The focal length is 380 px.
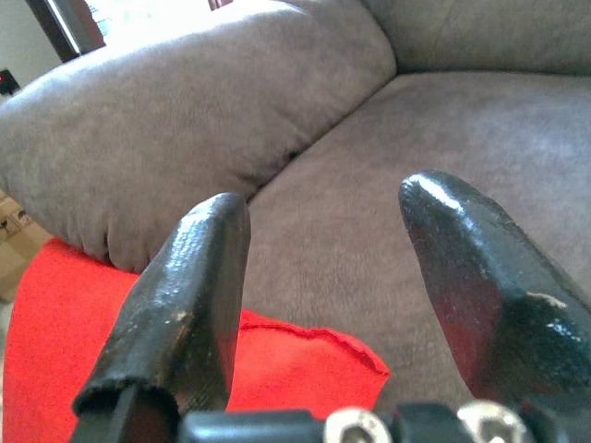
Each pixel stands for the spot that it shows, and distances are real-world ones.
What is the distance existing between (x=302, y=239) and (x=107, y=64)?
0.916ft

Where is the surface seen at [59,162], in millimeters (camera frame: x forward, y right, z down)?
(324, -204, -47)

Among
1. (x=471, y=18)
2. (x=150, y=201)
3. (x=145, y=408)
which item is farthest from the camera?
(x=471, y=18)

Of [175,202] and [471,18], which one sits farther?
[471,18]

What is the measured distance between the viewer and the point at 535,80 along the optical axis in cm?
48.0

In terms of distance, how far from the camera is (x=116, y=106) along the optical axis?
349 millimetres

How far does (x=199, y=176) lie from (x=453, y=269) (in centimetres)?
31.1

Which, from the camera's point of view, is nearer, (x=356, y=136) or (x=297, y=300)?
(x=297, y=300)

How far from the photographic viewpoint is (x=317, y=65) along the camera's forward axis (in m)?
0.487

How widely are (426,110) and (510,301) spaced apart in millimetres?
448

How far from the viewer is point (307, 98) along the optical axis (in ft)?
1.508

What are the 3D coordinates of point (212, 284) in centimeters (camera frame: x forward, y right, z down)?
(6.3, -1.3, 1.1)

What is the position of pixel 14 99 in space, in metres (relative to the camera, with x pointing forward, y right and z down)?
(0.371, -0.279, -0.118)

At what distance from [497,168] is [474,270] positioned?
0.321 meters

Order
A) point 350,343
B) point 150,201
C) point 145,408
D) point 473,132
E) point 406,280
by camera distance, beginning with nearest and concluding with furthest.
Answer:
point 145,408 → point 350,343 → point 406,280 → point 150,201 → point 473,132

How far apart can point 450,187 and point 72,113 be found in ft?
1.189

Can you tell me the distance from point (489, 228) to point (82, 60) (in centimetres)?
47.6

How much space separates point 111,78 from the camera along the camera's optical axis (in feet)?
1.219

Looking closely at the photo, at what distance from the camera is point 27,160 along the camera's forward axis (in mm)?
331

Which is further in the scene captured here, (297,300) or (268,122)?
(268,122)

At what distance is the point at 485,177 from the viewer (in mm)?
332

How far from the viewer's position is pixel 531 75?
0.497 meters

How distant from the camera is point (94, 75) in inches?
14.76
